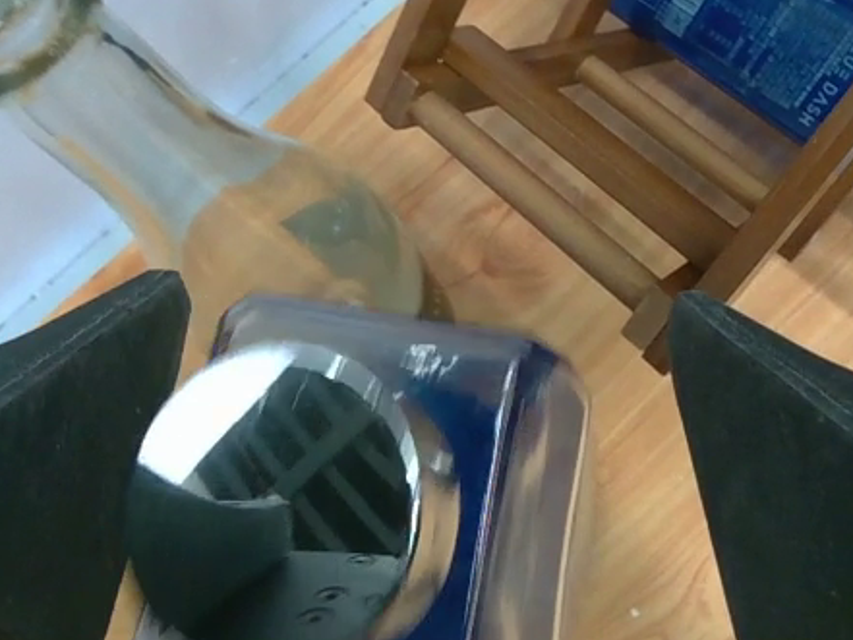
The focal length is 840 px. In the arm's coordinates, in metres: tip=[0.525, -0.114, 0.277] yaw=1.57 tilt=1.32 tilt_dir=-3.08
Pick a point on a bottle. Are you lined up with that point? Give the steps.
Bottle: pixel (252, 217)
Going straight down, the gripper lands at: (560, 480)
Gap right in the picture ~ -0.059 m
Gap up in the picture ~ 0.041 m
Picture right, in the arm's axes = (cos(yaw), sin(yaw)) = (cos(1.57), sin(1.57)) = (0.001, 1.000)
Picture up, in the arm's axes = (-sin(yaw), cos(yaw)) = (-1.000, 0.001)
Move = gap right * picture right + gap up * picture up = -0.059 * (0.001, 1.000) + 0.041 * (-1.000, 0.001) = (-0.041, -0.059) m
New position = tip + move = (0.525, -0.114) + (-0.041, -0.059) = (0.484, -0.173) m
Length of the move = sqrt((-0.041)**2 + (-0.059)**2) = 0.072 m
Lined up (within 0.02 m)? 0.072 >= 0.02, so no
